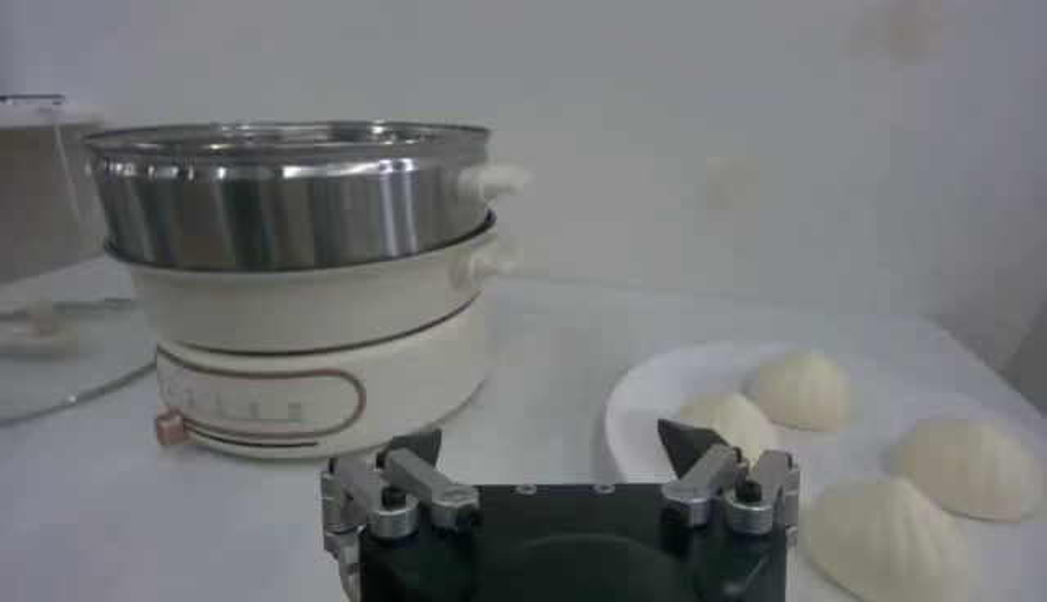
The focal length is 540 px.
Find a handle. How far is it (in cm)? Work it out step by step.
Location: (488, 180)
Edges: (457, 184), (525, 184)
Size in pixels = 525 − 457 = 68 px
Physical size ≈ 5.1 cm
Depth = focal length × physical size ÷ size in pixels = 540 × 5.1 ÷ 68 = 40.5 cm
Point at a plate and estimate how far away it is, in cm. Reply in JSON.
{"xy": [844, 453], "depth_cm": 40.8}
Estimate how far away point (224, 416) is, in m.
0.366
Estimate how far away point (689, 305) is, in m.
0.699
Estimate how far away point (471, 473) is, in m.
0.391
